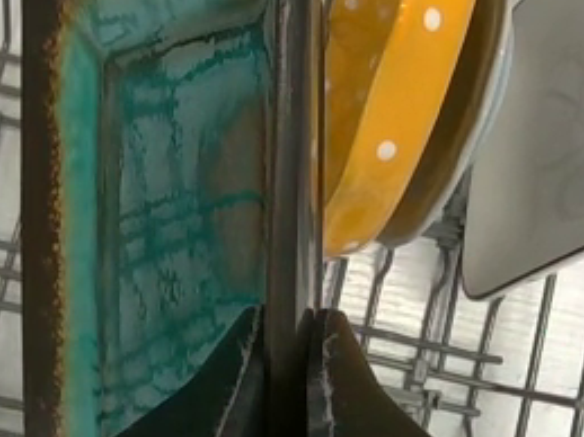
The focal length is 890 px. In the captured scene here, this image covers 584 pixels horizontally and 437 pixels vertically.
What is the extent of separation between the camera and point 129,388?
0.756 ft

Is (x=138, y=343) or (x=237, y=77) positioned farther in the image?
(x=138, y=343)

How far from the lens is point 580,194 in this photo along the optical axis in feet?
1.083

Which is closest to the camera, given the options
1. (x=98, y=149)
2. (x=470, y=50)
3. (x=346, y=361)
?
(x=346, y=361)

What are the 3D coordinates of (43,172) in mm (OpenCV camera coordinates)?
(-79, -15, 286)

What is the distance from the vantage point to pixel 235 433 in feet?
0.314

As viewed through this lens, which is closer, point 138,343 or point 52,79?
point 138,343

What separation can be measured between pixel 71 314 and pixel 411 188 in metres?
0.133

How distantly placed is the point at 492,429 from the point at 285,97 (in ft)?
1.144

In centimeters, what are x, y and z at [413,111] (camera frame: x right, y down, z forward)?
(3.8, -3.3, 27.2)

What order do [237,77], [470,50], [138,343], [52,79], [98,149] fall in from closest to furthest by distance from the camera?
[237,77], [138,343], [98,149], [52,79], [470,50]

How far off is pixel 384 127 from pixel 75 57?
9.4 cm

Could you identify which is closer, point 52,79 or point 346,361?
point 346,361

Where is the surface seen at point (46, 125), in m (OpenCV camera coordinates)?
(-0.077, -0.029, 0.283)

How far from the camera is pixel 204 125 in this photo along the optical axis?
18.1cm

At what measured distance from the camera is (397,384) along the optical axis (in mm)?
434

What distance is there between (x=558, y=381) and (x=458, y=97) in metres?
0.199

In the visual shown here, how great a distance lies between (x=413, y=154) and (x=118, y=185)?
98 mm

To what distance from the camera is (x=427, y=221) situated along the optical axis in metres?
0.336

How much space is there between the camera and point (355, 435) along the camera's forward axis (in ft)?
0.294

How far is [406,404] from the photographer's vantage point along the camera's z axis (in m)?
0.418

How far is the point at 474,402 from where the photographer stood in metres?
0.435

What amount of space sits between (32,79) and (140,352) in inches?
4.51
